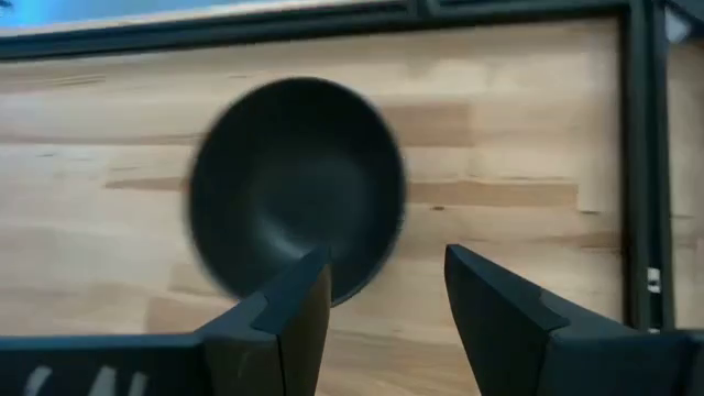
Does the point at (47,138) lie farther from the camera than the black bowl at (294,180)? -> yes
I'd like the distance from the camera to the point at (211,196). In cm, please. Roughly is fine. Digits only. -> 26
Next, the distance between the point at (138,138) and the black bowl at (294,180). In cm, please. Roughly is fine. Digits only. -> 19
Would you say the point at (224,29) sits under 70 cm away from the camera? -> yes
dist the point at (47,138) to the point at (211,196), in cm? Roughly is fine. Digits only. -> 27
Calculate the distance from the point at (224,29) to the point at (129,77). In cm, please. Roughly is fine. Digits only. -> 12
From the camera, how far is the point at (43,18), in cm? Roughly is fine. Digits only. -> 40
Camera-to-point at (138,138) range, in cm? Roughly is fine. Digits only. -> 36
